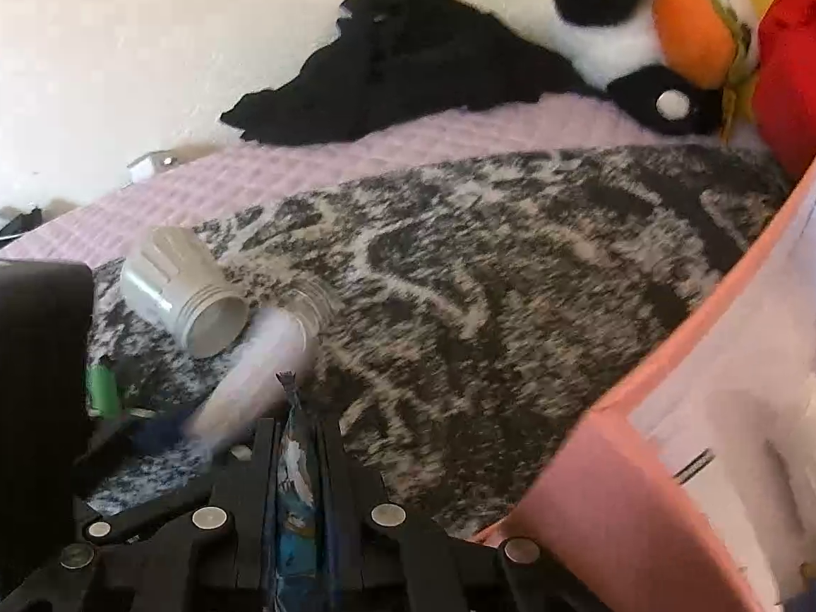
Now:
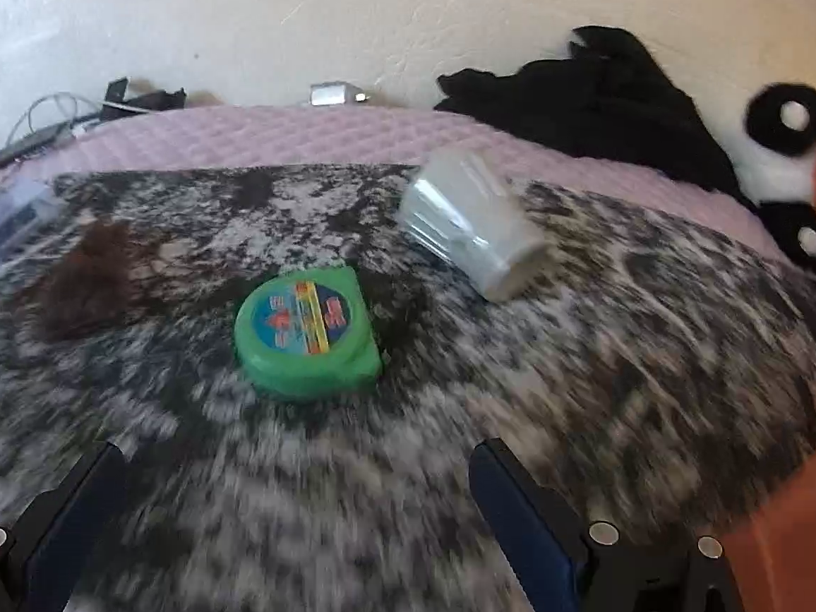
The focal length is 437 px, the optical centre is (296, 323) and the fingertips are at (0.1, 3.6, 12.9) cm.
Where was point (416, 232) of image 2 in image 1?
[141, 314]
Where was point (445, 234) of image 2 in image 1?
[153, 311]
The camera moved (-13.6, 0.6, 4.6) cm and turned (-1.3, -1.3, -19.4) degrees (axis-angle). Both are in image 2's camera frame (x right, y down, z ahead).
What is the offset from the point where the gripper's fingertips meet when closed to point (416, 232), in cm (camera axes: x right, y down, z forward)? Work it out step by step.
Match in image 1: (141, 314)
Lens distortion: small
Without the rotation = (141, 314) rotated by (1.3, 1.3, 19.4) degrees = (165, 255)
Shift in x = 165 − 416 = -251 px
Pixels from centre = 165 − 296 = -131 px
Depth = (focal length × move right − pixels from centre × move ahead) / shift = (437 × (-13.6) − (-131) × 4.6) / (-251) = (-5943.2 − (-602.6)) / (-251) = -5340.6 / (-251) = 21.3 cm
Right of the camera ≈ 6.1 cm
Down from the camera ≈ -4.6 cm
From the fingertips = (right, down, depth) − fingertips = (6.1, -4.6, 21.3) − (0.1, 3.6, 12.9) = (6.0, -8.2, 8.4) cm
Between the fingers? no
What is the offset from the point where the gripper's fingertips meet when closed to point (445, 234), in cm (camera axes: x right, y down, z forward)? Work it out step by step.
Match in image 1: (153, 311)
Lens distortion: small
Without the rotation = (153, 311) rotated by (1.3, 1.3, 19.4) degrees = (177, 256)
Shift in x = 177 − 445 = -268 px
Pixels from centre = 177 − 296 = -119 px
Depth = (focal length × move right − pixels from centre × move ahead) / shift = (437 × (-13.6) − (-119) × 4.6) / (-268) = (-5943.2 − (-547.4)) / (-268) = -5395.8 / (-268) = 20.1 cm
Right of the camera ≈ 7.3 cm
Down from the camera ≈ -4.4 cm
From the fingertips = (right, down, depth) − fingertips = (7.3, -4.4, 20.1) − (0.1, 3.6, 12.9) = (7.2, -8.0, 7.2) cm
Between the fingers? no
